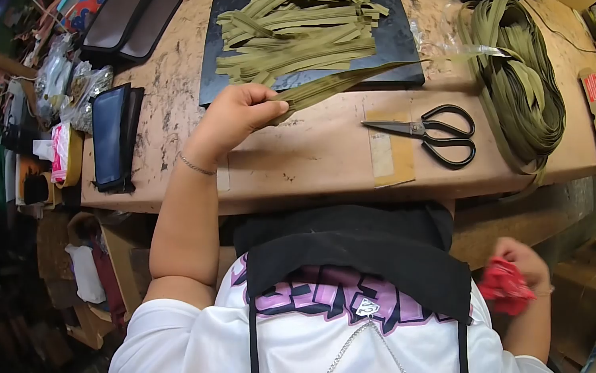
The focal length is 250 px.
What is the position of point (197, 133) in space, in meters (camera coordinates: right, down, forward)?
(-0.118, -0.059, 0.264)

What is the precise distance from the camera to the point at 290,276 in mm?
230

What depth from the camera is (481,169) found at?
35.8 cm

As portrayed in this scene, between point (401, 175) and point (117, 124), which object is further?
point (117, 124)

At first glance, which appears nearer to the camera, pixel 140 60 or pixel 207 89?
pixel 207 89

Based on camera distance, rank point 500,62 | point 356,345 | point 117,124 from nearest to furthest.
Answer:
point 356,345 → point 500,62 → point 117,124

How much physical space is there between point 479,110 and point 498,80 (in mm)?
76

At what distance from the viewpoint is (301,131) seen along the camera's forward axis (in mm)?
404

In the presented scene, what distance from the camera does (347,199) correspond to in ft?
1.35

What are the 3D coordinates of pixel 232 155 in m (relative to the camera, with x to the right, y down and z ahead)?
(-0.116, -0.052, 0.420)

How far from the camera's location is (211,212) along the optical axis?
0.31 meters

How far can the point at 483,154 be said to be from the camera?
35.3cm

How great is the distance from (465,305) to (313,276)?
15.8cm

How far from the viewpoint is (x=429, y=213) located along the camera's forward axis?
43.1 cm

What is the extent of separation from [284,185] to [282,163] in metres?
0.04

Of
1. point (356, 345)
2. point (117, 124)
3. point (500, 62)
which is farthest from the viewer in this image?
point (117, 124)

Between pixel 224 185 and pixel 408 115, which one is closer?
pixel 408 115

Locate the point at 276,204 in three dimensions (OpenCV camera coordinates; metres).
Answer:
(-0.037, 0.030, 0.424)

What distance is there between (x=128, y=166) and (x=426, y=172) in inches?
23.17

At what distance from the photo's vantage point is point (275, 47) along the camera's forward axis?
0.38 m

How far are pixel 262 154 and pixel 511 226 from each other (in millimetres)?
752

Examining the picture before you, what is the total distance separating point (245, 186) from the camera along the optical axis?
1.370ft

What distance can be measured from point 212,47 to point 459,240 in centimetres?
76.4
